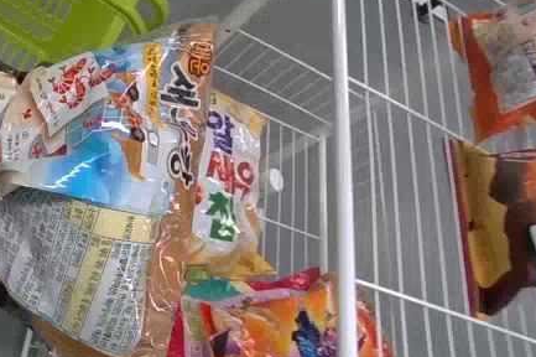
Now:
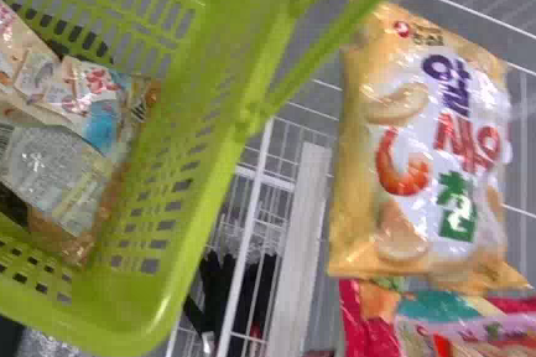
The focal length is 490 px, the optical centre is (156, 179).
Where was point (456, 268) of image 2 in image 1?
[225, 261]
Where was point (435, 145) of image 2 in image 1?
[206, 174]
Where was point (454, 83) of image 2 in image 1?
[223, 131]
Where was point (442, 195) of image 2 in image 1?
[210, 208]
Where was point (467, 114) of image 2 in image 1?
[230, 153]
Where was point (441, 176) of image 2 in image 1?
[210, 195]
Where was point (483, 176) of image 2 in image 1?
[241, 196]
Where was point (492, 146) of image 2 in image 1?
[248, 176]
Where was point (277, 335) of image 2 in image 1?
hidden
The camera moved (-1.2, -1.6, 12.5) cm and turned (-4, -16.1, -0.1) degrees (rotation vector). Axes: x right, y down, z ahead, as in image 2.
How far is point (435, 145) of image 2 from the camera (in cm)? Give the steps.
Match in image 1: (206, 174)
Lens distortion: small
Corrected for the turn = (206, 174) rotated by (4, 16.1, 0.1) degrees = (354, 138)
Parallax in x = 354 - 435 = -81 px
Pixels from centre = 354 - 156 = 198 px
Depth = (focal length * move right - pixels from centre * move ahead) / parallax = (490 * (-1.2) - 198 * 12.5) / (-81) = (-588 - 2475) / (-81) = -3063 / (-81) = 37.8 cm
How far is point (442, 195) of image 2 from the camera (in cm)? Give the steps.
Match in image 1: (210, 208)
Lens distortion: small
Corrected for the turn = (210, 208) rotated by (4, 16.1, 0.1) degrees = (358, 175)
Parallax in x = 358 - 442 = -84 px
Pixels from centre = 358 - 156 = 202 px
Depth = (focal length * move right - pixels from centre * move ahead) / parallax = (490 * (-1.2) - 202 * 12.5) / (-84) = (-588 - 2525) / (-84) = -3113 / (-84) = 37.1 cm
